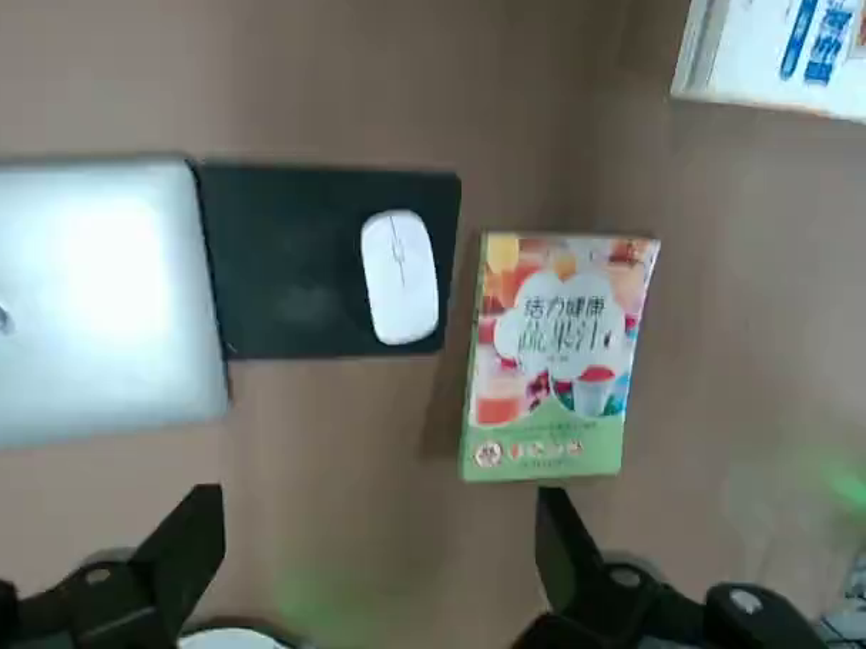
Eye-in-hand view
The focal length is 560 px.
Input: In the direction the fingers point, how far is the book seen at (x=560, y=299) ahead of the jaws? A rough figure will do.
Output: 36 cm
Input: How far does the TCP still need to travel forward to reach the level of the laptop seen at (x=86, y=322)? A rough figure will do.
Output: 25 cm
Input: which way to nudge the arm for the laptop seen at (x=86, y=322), left or right
Output: left
Input: Sideways distance, fingertips to the book seen at (x=560, y=299)? A rough figure will do.
Output: right 14 cm
Input: From the gripper's perspective, how far above or below its aim is the book seen at (x=560, y=299)? A rough figure will do.
Output: up 2 cm
